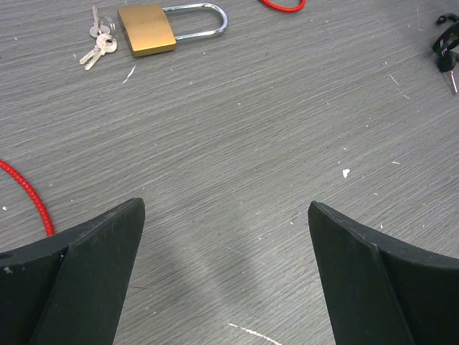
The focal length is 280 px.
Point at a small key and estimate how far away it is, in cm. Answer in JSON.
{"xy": [105, 44], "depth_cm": 28.2}
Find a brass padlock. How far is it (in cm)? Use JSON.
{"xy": [148, 32], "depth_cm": 28.1}
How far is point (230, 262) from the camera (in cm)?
24.0
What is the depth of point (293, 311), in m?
0.24
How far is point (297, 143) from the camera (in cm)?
29.0
